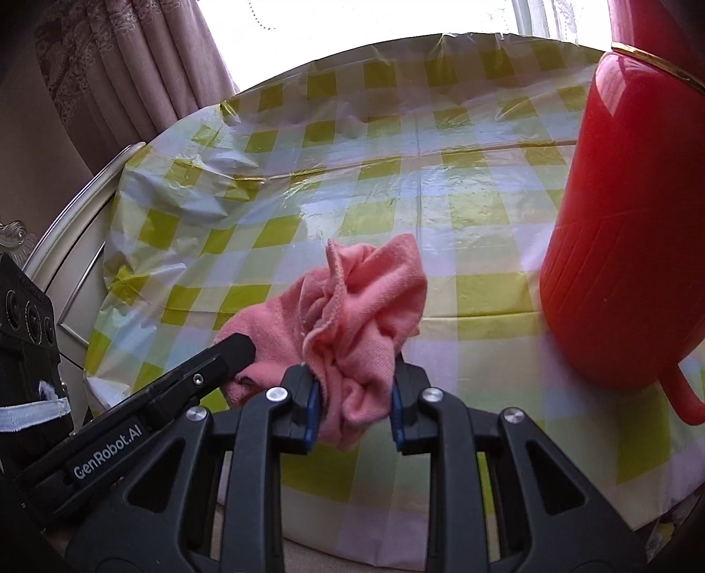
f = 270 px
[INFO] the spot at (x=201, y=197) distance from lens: 14 inches
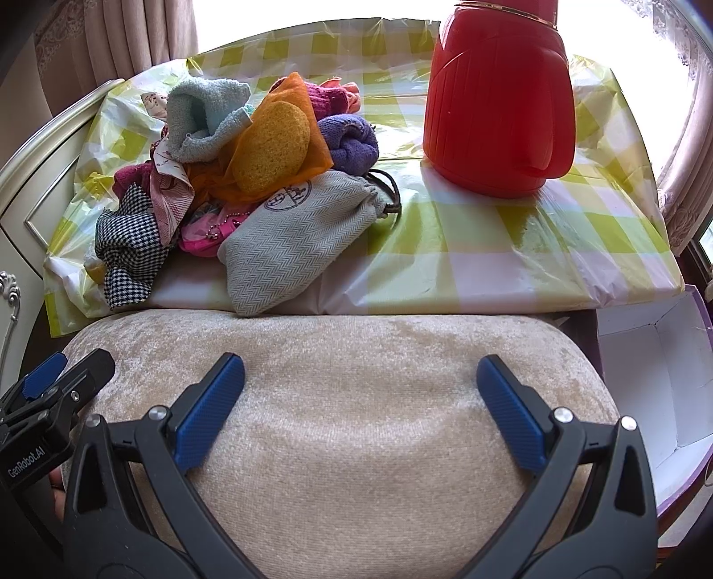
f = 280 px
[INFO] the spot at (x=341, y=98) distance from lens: 8 inches
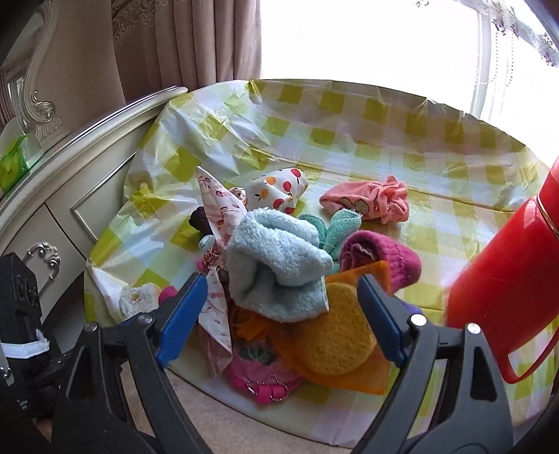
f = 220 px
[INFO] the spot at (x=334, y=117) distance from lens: 18 inches
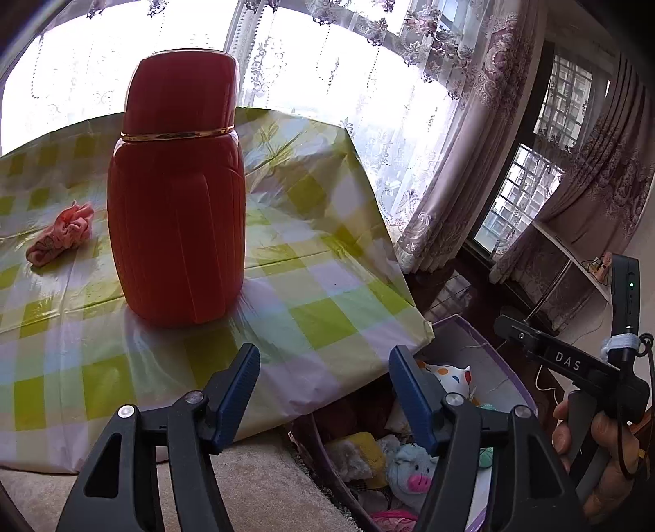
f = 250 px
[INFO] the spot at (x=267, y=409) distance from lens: 7 inches
